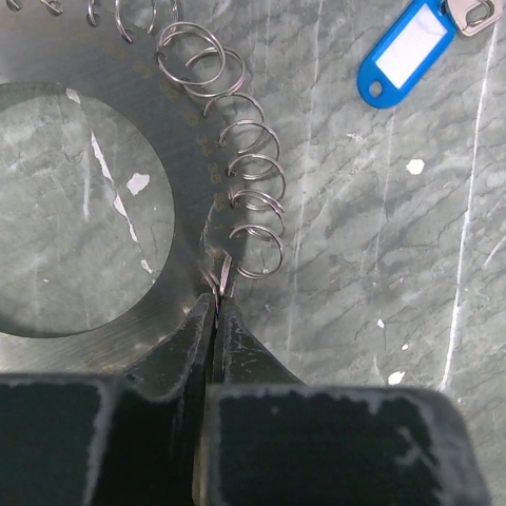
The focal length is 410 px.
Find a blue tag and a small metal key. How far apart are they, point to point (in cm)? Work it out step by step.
Blue tag: pixel (424, 31), depth ~ 15.7 cm
Small metal key: pixel (471, 16), depth ~ 16.2 cm
Difference in the image plane ~ 2.3 cm
Depth difference = 16.2 - 15.7 = 0.5 cm
Distance = sqrt(difference in the image plane**2 + depth difference**2) = sqrt(2.3**2 + 0.5**2) = 2.4 cm
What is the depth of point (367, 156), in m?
0.166
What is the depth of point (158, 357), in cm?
8.8
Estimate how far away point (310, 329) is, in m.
0.176
